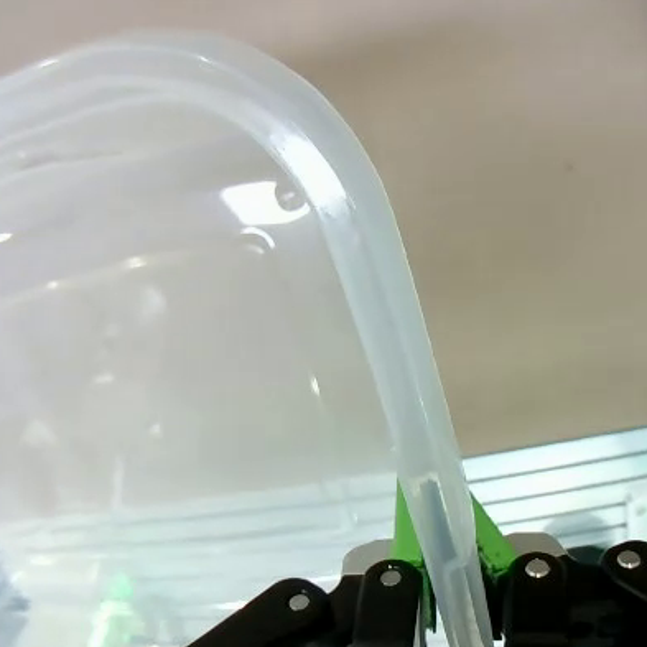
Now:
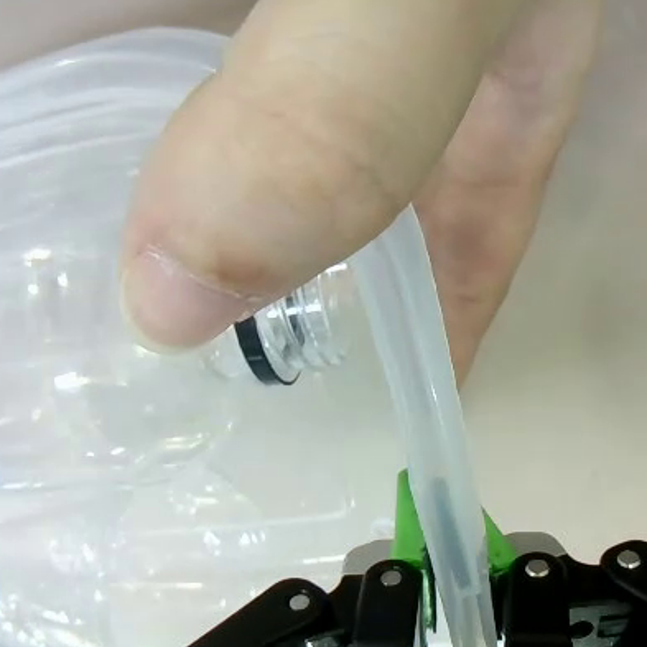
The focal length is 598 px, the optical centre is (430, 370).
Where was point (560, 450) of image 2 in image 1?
[526, 126]
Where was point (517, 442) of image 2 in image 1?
[475, 116]
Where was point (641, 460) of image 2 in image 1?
[625, 144]
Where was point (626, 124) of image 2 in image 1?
out of view
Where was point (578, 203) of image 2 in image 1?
out of view
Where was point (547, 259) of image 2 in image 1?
out of view
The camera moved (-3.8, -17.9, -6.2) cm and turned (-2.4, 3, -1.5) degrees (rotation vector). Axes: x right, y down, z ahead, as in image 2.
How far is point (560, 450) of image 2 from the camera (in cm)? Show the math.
In image 1: (526, 126)
Lens distortion: too large to triangulate
Depth ≈ 33.9 cm
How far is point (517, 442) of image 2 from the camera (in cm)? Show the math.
In image 1: (475, 116)
Lens distortion: too large to triangulate
Depth ≈ 33.7 cm
